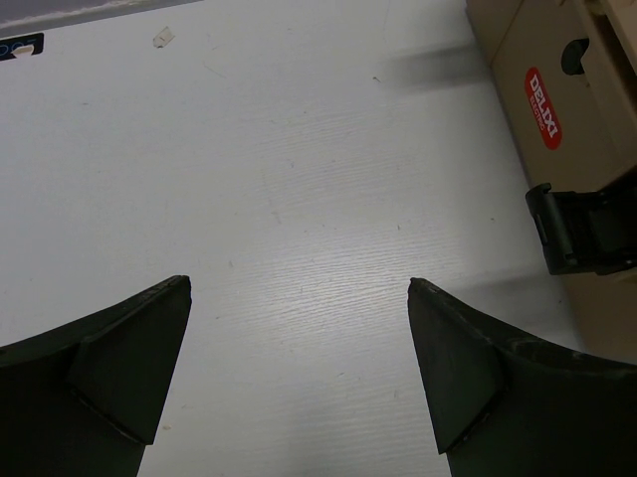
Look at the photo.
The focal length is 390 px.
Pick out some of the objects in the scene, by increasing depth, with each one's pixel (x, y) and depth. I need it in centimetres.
black plastic part: [596, 232], 22.5 cm
black plastic part: [572, 54], 26.3 cm
brown cardboard box: [578, 132], 28.0 cm

